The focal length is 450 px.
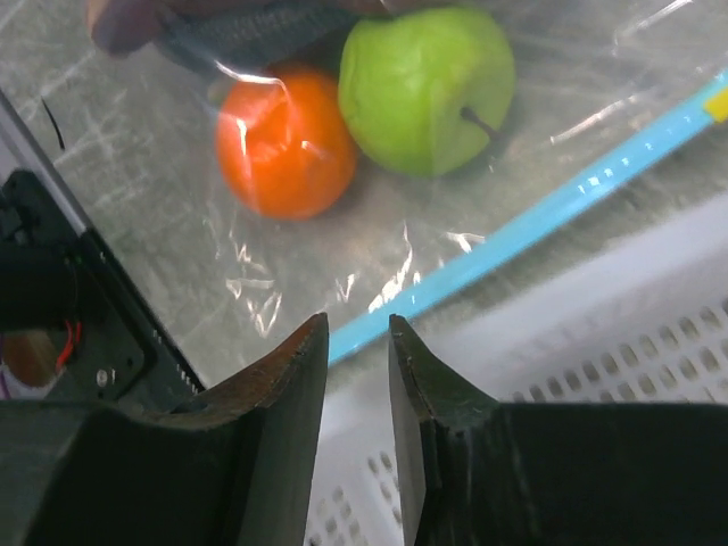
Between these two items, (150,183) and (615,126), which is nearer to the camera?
(615,126)

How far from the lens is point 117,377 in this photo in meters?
0.325

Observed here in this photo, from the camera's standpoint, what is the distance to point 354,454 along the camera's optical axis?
0.272 m

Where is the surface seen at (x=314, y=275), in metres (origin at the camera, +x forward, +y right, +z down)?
(0.278, -0.036, 0.003)

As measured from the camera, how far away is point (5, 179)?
1.215 feet

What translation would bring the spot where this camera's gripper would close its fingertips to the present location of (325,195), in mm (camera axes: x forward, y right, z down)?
(87, -20, -58)

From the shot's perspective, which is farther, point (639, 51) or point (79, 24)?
point (79, 24)

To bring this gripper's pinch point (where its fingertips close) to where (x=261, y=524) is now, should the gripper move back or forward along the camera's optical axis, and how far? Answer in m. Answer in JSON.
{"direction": "back", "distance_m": 0.077}

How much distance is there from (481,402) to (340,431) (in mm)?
214

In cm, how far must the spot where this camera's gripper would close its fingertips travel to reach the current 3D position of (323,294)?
12.9

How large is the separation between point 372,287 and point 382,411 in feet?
0.242

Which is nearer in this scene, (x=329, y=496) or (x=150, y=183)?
(x=329, y=496)

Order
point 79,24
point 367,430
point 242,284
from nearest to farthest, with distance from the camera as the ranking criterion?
point 367,430 < point 242,284 < point 79,24

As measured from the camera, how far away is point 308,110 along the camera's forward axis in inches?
8.51

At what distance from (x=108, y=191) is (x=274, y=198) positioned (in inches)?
7.26

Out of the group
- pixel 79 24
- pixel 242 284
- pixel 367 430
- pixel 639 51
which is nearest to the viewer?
pixel 639 51

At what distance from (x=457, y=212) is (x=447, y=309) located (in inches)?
2.14

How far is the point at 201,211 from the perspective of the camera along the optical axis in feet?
1.004

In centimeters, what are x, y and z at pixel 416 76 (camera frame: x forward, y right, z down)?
(17.4, 1.7, -7.6)

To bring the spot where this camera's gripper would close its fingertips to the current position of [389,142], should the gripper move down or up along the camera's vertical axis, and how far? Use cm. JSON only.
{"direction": "up", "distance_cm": 7.3}

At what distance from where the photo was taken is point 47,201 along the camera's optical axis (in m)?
0.349

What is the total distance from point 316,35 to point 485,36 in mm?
74

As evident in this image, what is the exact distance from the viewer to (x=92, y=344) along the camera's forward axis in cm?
33.3

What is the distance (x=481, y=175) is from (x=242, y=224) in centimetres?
15.5

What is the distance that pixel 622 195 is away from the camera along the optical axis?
218 millimetres

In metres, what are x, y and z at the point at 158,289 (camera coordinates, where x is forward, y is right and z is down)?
(0.322, -0.155, 0.014)

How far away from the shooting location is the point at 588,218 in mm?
224
